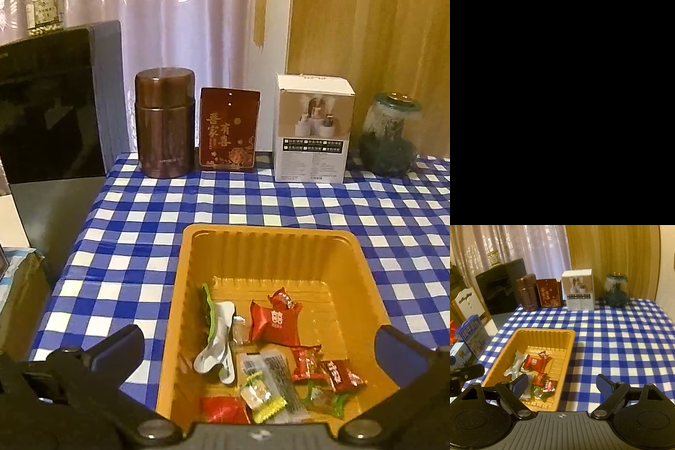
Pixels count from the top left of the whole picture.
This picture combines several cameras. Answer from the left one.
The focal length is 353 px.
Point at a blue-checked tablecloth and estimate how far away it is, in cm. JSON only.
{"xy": [434, 250], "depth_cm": 52.7}
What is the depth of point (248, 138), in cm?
64.8
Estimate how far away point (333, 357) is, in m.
0.37
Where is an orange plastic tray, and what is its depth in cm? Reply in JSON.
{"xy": [269, 245], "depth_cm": 44.4}
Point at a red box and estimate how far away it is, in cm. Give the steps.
Location: (230, 130)
Endpoints: (199, 128), (256, 130)
Size in pixels = √((256 - 199)² + (130 - 128)²) = 57 px
Real size ≈ 10.7 cm
Distance from the camera = focal length × real size / size in pixels = 353 × 10.7 / 57 = 66.3 cm
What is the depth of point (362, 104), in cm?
72.3
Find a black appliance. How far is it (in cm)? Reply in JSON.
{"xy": [43, 103], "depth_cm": 68.5}
